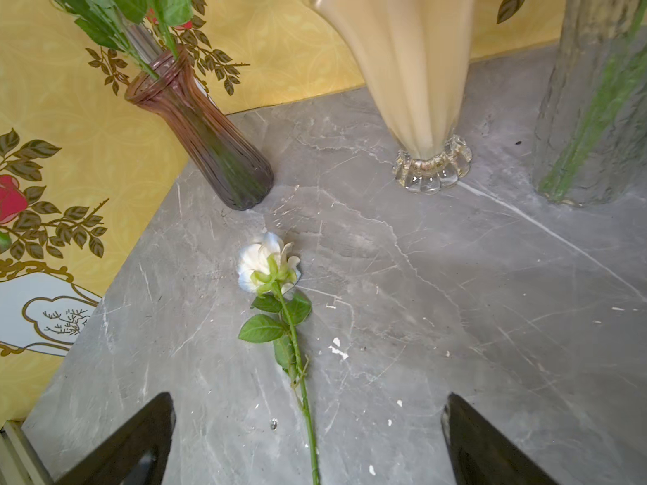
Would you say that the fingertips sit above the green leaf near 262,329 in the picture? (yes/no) No.
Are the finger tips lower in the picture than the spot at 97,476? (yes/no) No.
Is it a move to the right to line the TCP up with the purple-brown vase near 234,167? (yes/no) no
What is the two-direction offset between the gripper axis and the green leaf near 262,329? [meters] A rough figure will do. It's 0.05 m left and 0.12 m down in the gripper's frame.
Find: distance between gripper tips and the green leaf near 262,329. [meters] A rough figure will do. That's about 0.22 m.
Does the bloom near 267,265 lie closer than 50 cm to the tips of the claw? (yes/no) yes
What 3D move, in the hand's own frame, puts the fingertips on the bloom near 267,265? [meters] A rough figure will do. The TCP reaches the bloom near 267,265 after a tool-frame translation of 0.04 m left, 0.08 m down and 0.23 m forward.
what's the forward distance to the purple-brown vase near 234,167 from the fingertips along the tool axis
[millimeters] About 370 mm.
